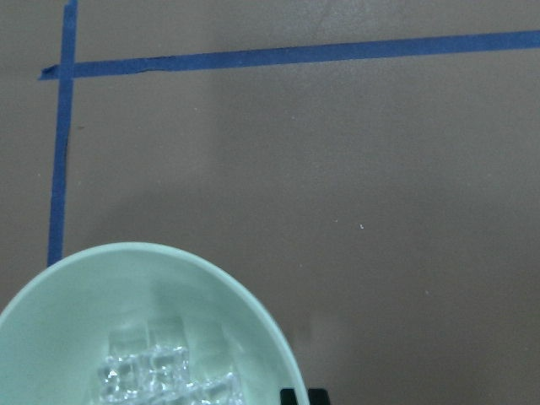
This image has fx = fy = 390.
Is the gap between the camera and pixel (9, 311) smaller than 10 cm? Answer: no
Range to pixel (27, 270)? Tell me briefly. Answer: 23.9 cm or so.
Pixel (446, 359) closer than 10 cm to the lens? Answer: no
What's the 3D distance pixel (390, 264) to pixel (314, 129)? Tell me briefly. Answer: Roughly 8.6 cm.
